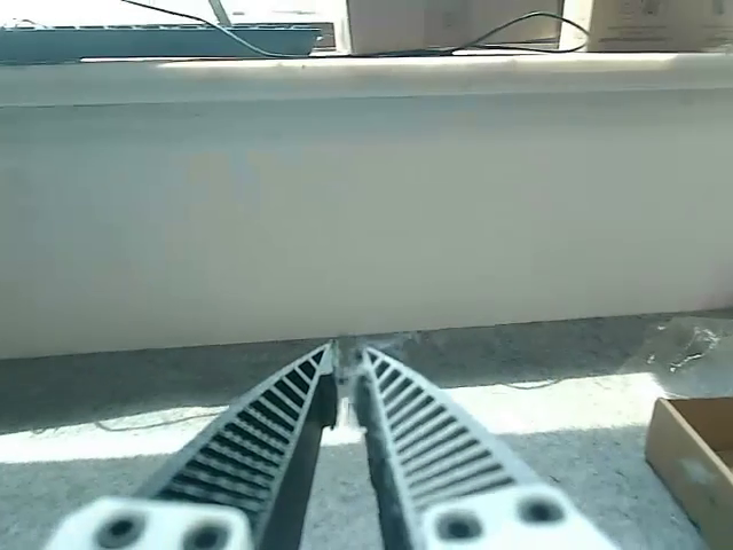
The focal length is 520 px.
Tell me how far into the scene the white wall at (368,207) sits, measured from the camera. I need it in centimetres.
Around 49.7 centimetres.
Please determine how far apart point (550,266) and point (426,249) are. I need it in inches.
Around 5.3 inches.
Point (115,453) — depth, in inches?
Around 15.3 inches.
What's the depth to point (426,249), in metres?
Around 0.520 metres.
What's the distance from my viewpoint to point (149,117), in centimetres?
Around 44.0 centimetres.
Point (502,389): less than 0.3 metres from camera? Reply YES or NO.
NO.
